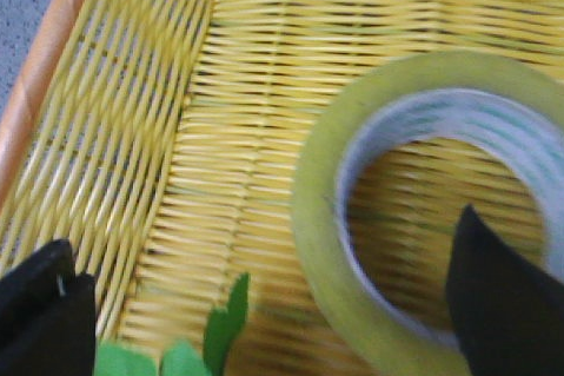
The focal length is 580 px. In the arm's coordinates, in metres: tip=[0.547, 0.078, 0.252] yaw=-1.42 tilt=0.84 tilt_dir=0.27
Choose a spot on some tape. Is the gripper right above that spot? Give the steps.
Tape: pixel (486, 101)
Where the gripper would land: (308, 341)
Error right in the image ≈ 0.070 m
Error up in the image ≈ 0.074 m
Image right, in the arm's axes = (cos(yaw), sin(yaw)) = (cos(-1.42), sin(-1.42)) = (0.150, -0.989)
Image up, in the arm's axes = (-sin(yaw), cos(yaw)) = (0.989, 0.150)
Move = error right × image right + error up × image up = 0.070 × (0.150, -0.989) + 0.074 × (0.989, 0.150) = (0.084, -0.058) m
Target = tip + move = (0.547, 0.078) + (0.084, -0.058) = (0.631, 0.020) m
Distance to move = √(0.084² + (-0.058)²) = 0.102 m
Lined up (within 0.02 m)? 0.102 ≥ 0.02, so no
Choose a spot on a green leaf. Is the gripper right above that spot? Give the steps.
Green leaf: pixel (225, 325)
Where the gripper would land: (308, 341)
Error right in the image ≈ -0.027 m
Error up in the image ≈ 0.003 m
Image right, in the arm's axes = (cos(yaw), sin(yaw)) = (cos(-1.42), sin(-1.42)) = (0.150, -0.989)
Image up, in the arm's axes = (-sin(yaw), cos(yaw)) = (0.989, 0.150)
Move = error right × image right + error up × image up = -0.027 × (0.150, -0.989) + 0.003 × (0.989, 0.150) = (-0.001, 0.027) m
Target = tip + move = (0.547, 0.078) + (-0.001, 0.027) = (0.546, 0.105) m
Distance to move = √((-0.001)² + 0.027²) = 0.027 m
Lined up (within 0.02 m)? 0.027 ≥ 0.02, so no
